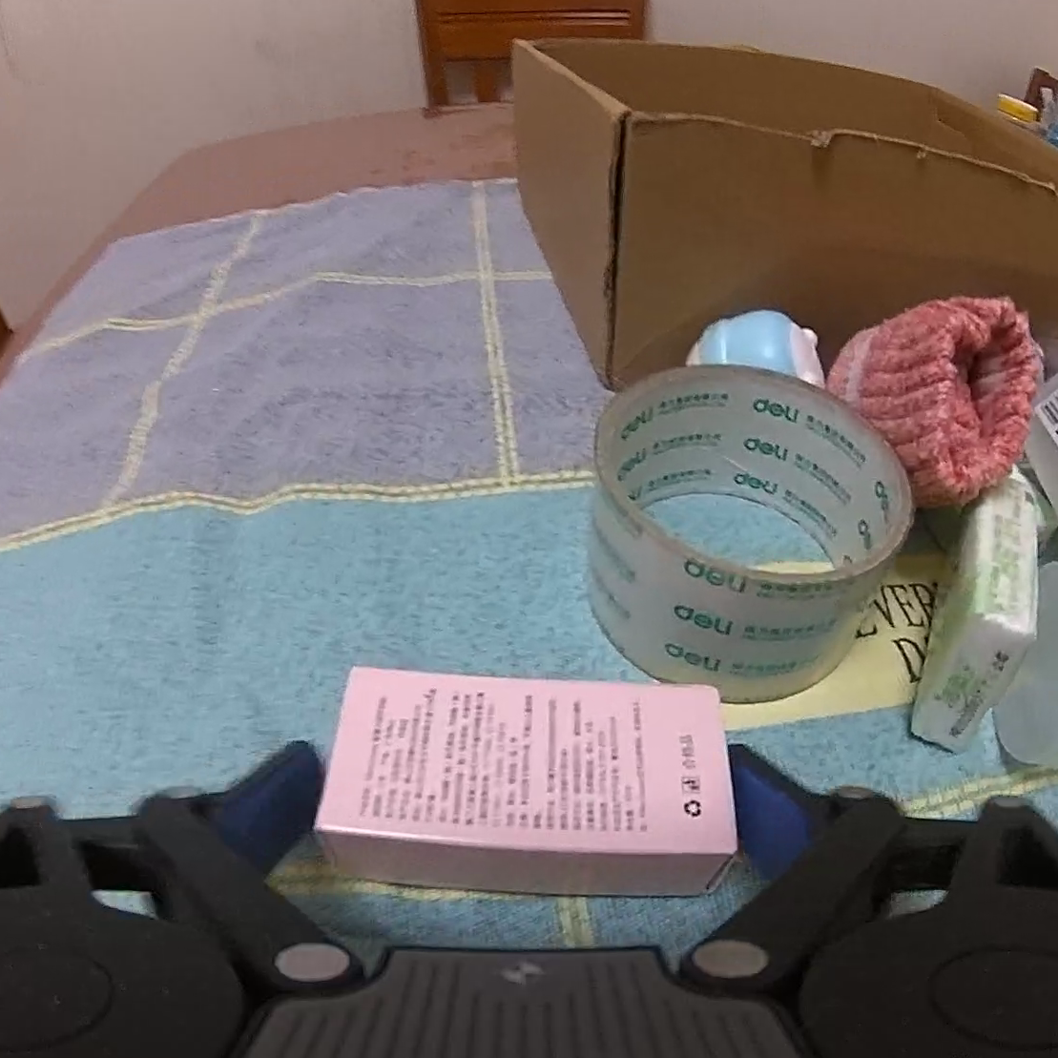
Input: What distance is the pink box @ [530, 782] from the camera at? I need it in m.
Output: Maybe 0.12 meters.
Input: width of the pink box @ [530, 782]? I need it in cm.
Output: I'd say 4 centimeters.
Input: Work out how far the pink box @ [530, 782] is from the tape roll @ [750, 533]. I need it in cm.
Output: Just about 12 centimeters.
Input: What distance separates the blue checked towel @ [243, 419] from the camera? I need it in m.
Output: The blue checked towel @ [243, 419] sits about 0.25 meters away.
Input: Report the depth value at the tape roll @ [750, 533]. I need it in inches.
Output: 8 inches from the camera.
